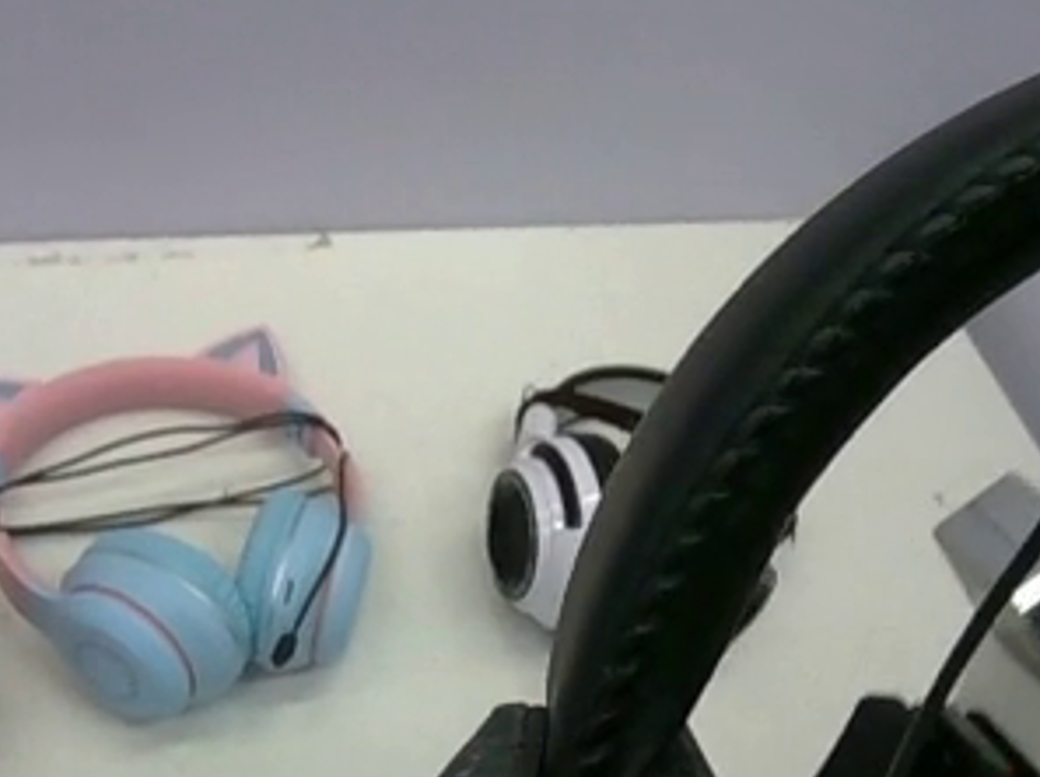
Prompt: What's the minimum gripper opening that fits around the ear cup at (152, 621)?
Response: 0.083 meters.

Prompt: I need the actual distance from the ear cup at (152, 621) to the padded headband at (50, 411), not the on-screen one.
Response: 0.166 meters.

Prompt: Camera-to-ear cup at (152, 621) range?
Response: 0.567 meters.

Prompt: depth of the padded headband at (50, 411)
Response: 0.667 meters.

